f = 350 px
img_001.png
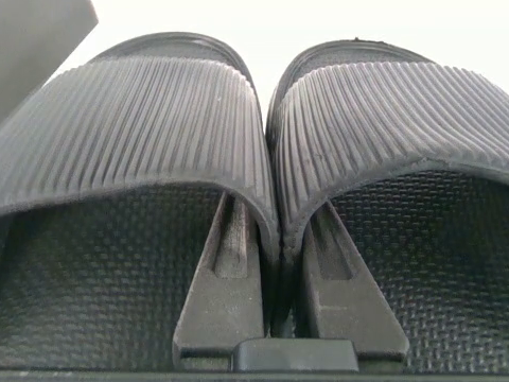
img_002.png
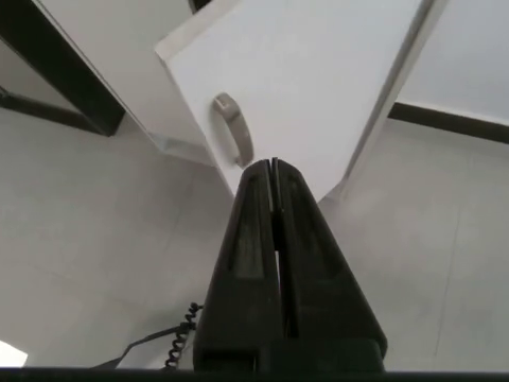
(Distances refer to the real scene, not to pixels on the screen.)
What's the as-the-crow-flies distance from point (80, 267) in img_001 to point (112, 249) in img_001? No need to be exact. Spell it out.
eleven millimetres
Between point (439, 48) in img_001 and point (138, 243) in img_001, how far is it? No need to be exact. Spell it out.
four hundred fourteen millimetres
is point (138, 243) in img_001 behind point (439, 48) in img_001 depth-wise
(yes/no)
no
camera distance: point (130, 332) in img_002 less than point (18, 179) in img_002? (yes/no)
yes
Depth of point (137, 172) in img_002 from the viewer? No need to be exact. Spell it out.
one thousand eighty-four millimetres
